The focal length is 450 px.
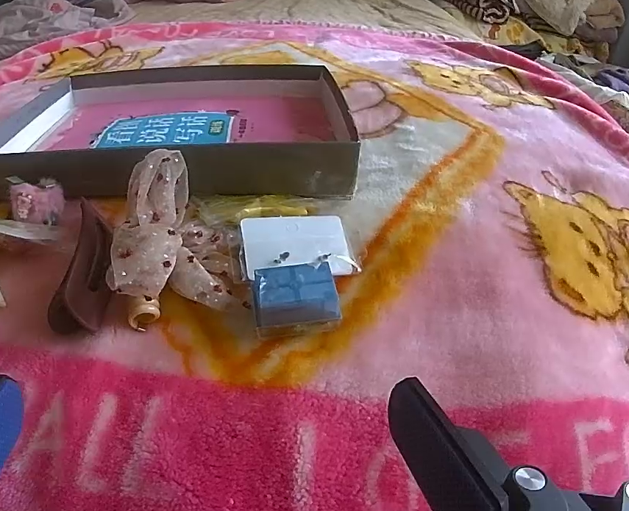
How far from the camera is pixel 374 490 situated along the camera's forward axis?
0.591ft

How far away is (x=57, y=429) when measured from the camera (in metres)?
0.18

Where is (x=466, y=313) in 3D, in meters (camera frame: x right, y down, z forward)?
(0.091, 0.033, 0.255)

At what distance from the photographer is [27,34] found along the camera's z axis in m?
0.79

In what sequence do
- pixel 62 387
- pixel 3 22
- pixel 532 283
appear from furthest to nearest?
1. pixel 3 22
2. pixel 532 283
3. pixel 62 387

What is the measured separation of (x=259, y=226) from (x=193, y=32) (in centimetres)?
64.1

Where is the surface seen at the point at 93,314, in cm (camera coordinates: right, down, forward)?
(-11.7, 3.2, 22.0)

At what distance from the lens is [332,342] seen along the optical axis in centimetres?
23.7

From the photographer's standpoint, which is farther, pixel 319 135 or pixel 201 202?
pixel 319 135

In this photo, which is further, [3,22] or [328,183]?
[3,22]

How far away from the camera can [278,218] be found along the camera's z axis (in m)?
0.28

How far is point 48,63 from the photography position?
607 millimetres

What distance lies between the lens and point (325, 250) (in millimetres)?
273

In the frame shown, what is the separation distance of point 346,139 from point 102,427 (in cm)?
27.3

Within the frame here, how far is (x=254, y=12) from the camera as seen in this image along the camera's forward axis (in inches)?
40.38

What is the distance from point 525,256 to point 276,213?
17.7 cm

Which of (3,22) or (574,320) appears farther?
(3,22)

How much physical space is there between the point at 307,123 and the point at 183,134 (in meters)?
0.12

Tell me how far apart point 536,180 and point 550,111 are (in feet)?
0.74

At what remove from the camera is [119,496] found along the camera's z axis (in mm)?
165

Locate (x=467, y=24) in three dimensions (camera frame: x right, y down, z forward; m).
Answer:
(0.600, -0.814, 1.430)

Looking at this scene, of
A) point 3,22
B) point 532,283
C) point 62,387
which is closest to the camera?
point 62,387

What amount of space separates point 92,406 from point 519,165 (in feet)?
1.34
